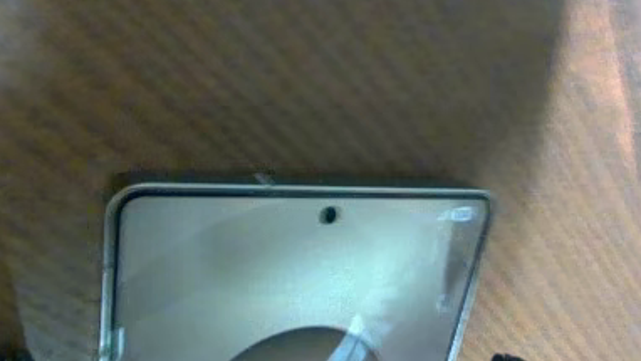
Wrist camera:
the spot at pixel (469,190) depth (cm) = 13
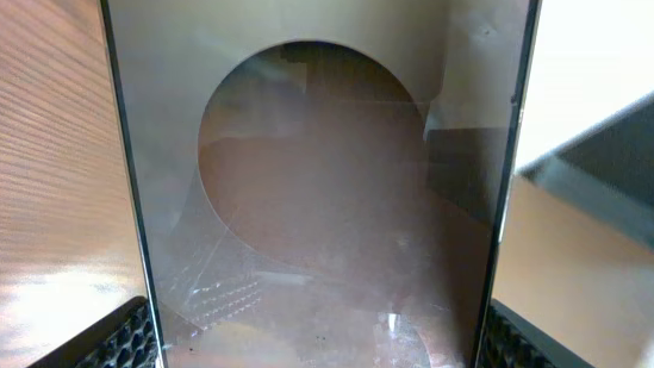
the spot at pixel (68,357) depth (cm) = 6
